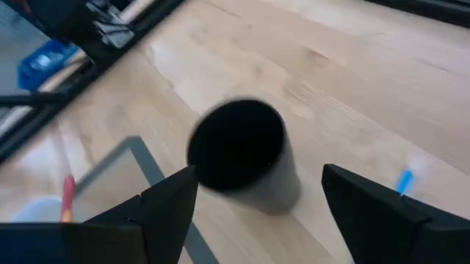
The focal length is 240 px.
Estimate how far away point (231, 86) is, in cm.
37.7
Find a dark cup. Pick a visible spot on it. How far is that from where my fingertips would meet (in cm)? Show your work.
Where the fingertips would meet: at (258, 174), depth ≈ 10.9 cm
Dark cup: at (240, 158), depth ≈ 22.8 cm
Ahead = object depth − fingertip depth = 22.8 − 10.9 = 11.9 cm
Right of the fingertips ≈ -0.6 cm
Down from the fingertips ≈ 0.6 cm
Straight-line distance = √(ahead² + right² + down²) = √(11.9² + (-0.6)² + 0.6²) = 11.9 cm
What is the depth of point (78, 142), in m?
0.46
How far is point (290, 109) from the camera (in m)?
0.32
